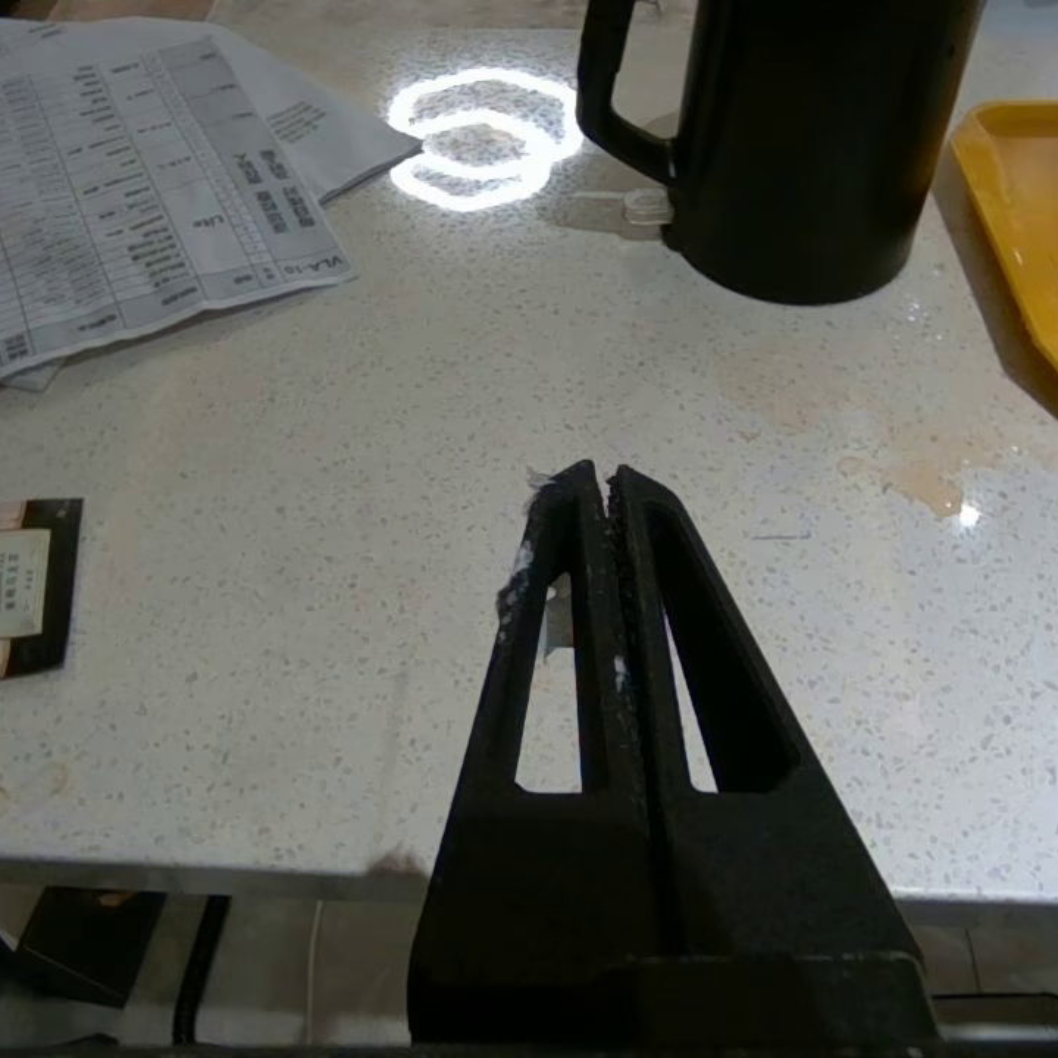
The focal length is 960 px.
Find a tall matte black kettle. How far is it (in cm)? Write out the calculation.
Location: (791, 166)
Edges: (609, 152), (938, 152)
Apparent span = 938 - 609 = 329 px
Actual span ≈ 15.9 cm
Distance = focal length · actual span / apparent span = 960 · 15.9 / 329 = 46.4 cm
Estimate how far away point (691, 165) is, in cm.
48.5
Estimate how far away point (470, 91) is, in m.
0.631
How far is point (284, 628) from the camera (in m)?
0.391
